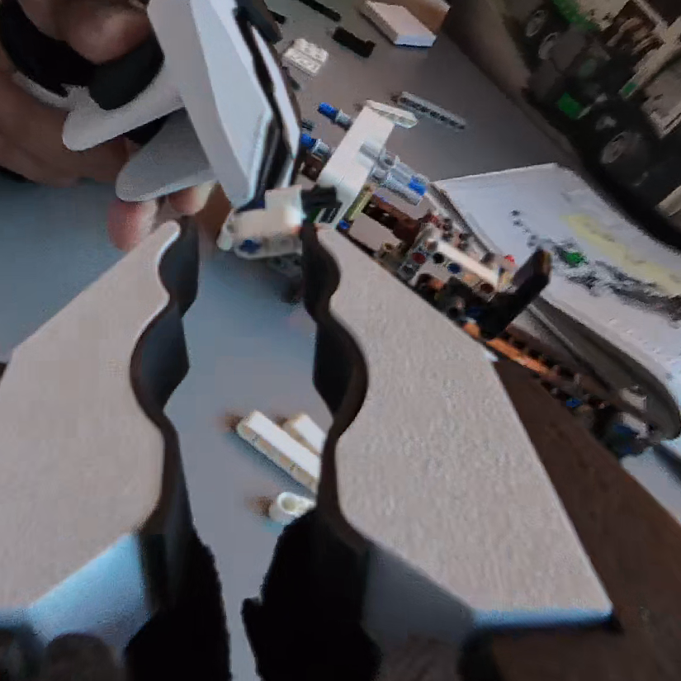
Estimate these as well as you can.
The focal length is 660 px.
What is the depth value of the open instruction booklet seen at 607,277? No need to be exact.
43 cm
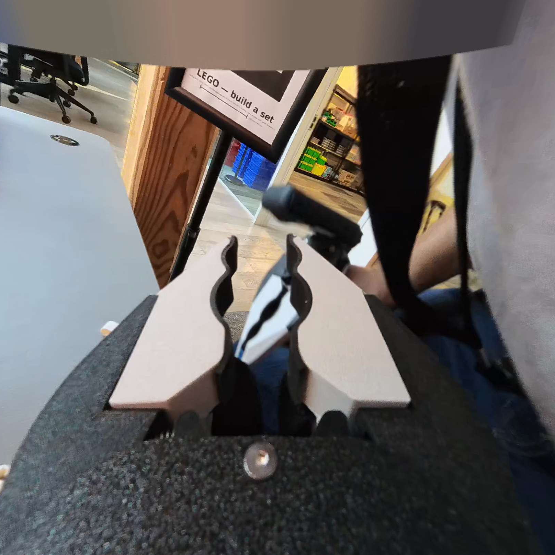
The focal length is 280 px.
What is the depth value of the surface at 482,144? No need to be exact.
10 cm
